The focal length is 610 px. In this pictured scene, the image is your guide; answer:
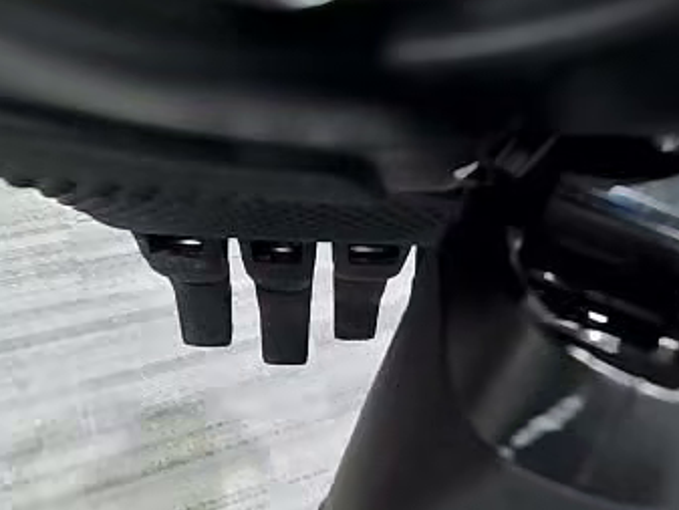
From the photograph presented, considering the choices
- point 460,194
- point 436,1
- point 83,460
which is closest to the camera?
point 436,1

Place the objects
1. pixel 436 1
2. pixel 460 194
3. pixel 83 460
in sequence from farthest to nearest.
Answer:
pixel 83 460, pixel 460 194, pixel 436 1

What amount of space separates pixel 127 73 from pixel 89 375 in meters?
0.570

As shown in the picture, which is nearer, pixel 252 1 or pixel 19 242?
pixel 252 1

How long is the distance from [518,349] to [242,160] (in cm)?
3.6

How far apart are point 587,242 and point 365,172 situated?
0.089ft

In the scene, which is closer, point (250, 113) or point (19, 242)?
point (250, 113)

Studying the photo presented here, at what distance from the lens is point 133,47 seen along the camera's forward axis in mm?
57

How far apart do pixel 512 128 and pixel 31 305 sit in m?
0.608

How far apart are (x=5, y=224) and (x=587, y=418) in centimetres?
64.3

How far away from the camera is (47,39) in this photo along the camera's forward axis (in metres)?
0.057

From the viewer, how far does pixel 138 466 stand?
21.69 inches

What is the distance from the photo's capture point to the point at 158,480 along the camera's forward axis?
0.550 metres

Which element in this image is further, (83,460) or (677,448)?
(83,460)

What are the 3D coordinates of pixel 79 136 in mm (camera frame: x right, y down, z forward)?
(-26, -11, 64)

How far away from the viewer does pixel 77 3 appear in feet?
0.181

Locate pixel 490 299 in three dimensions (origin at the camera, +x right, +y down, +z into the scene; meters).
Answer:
(0.018, 0.005, 0.071)

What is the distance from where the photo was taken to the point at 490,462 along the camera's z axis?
0.070m

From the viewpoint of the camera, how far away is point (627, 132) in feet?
0.203

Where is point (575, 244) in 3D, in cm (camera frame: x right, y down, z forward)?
(2.7, -0.1, 7.1)

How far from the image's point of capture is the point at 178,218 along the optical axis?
86 millimetres

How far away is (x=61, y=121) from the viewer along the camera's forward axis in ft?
0.208

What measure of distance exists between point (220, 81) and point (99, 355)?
57.4 centimetres
